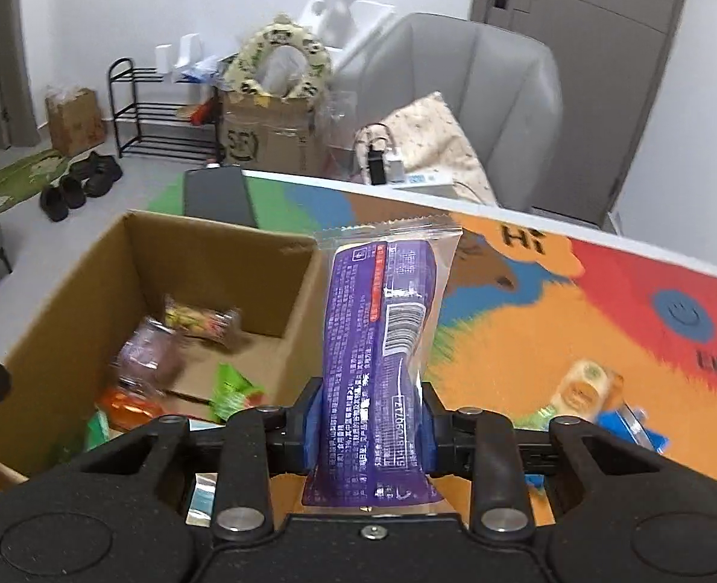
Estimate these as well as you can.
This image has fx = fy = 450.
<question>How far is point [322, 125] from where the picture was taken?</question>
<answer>176.4 cm</answer>
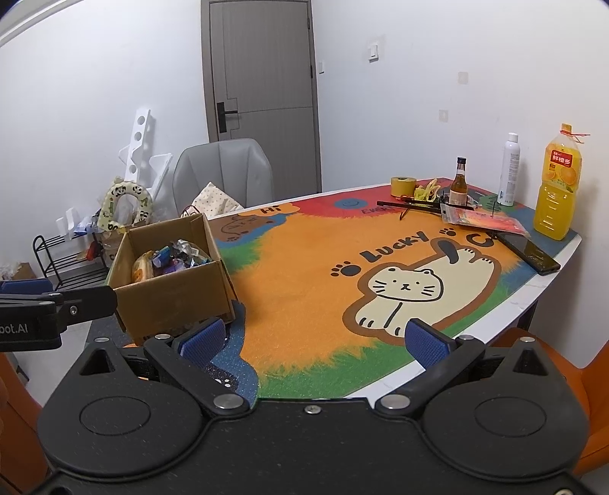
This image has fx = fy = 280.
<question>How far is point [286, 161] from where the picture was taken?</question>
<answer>228.3 cm</answer>
